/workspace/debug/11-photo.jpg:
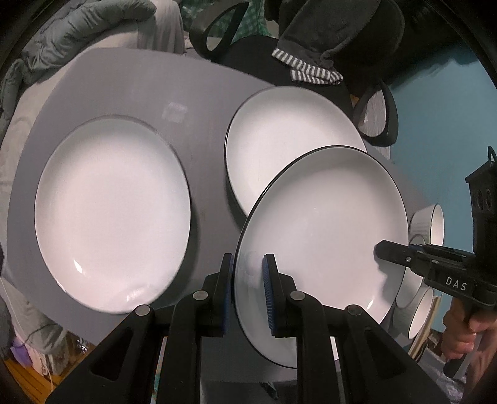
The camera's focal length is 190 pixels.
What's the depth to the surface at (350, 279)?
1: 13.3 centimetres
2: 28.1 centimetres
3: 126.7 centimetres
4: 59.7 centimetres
1
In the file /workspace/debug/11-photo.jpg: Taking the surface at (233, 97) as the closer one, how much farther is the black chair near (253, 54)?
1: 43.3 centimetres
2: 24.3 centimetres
2
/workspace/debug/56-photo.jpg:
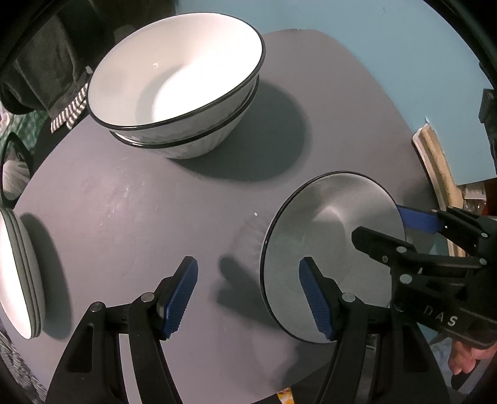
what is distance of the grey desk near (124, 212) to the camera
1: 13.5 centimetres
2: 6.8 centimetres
1
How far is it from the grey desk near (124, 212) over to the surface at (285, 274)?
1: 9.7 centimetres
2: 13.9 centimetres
2
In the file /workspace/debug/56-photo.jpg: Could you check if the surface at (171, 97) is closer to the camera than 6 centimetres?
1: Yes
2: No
2
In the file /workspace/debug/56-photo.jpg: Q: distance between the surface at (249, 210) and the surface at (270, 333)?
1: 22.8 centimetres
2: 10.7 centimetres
2
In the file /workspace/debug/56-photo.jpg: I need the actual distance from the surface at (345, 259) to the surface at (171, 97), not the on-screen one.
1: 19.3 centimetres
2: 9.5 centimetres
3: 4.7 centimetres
1
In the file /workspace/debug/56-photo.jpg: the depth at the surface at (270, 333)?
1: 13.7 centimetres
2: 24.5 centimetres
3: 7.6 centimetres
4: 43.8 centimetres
1
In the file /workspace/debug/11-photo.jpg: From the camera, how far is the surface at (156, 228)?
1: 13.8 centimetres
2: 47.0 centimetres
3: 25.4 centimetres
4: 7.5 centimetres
1
